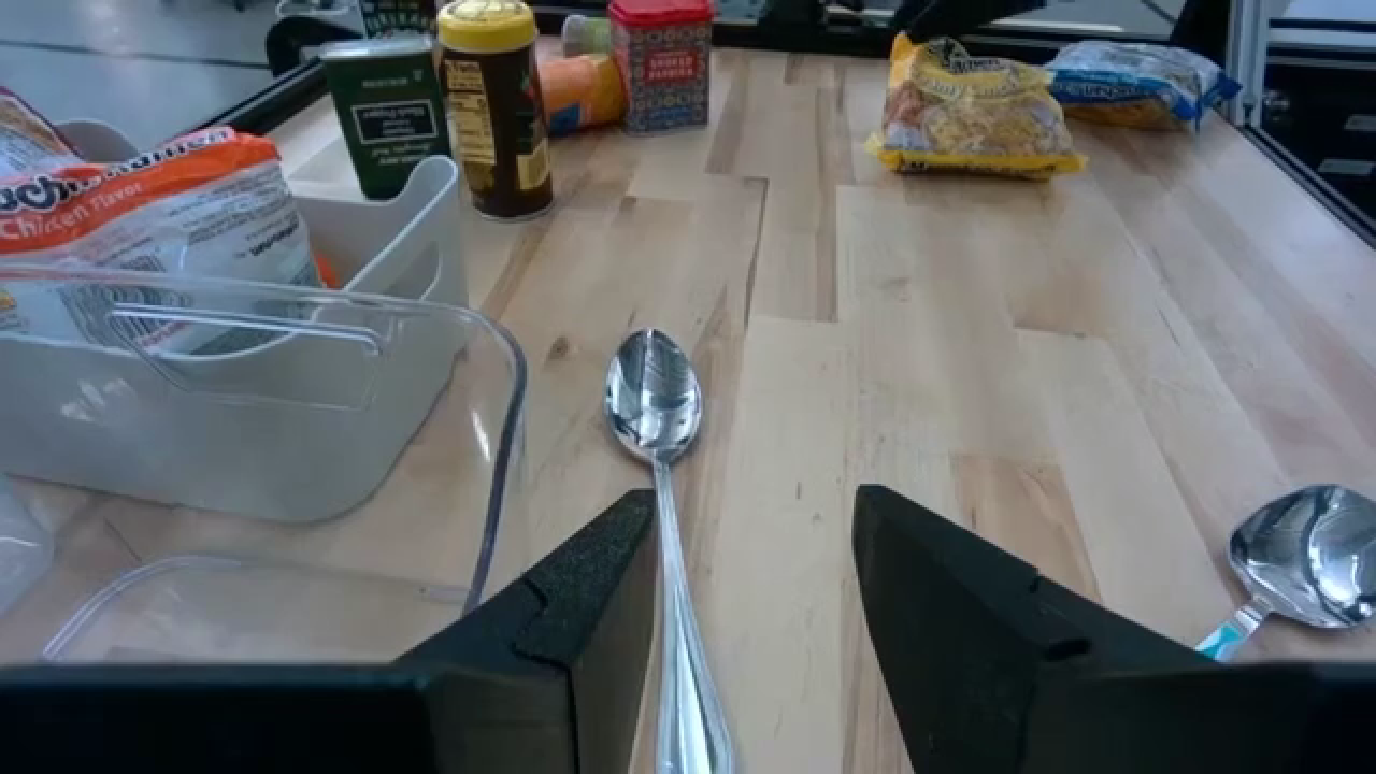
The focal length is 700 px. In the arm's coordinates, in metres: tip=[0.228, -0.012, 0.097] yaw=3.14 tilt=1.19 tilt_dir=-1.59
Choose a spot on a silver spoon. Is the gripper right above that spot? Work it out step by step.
Silver spoon: at (652, 409)
Spot straight below the gripper: below the picture
Offset right in the picture ≈ -0.024 m
Offset up in the picture ≈ 0.128 m
Picture right, in the arm's axes = (cos(yaw), sin(yaw)) = (cos(3.14), sin(3.14)) = (-1.000, 0.002)
Picture up, in the arm's axes = (-sin(yaw), cos(yaw)) = (-0.002, -1.000)
Move = offset right · picture right + offset up · picture up = -0.024 · (-1.000, 0.002) + 0.128 · (-0.002, -1.000) = (0.024, -0.128) m
Target = tip + move = (0.228, -0.012) + (0.024, -0.128) = (0.252, -0.140) m
Distance to move = √(0.024² + (-0.128)²) = 0.130 m
Lined up (within 0.02 m)? 0.130 ≥ 0.02, so no
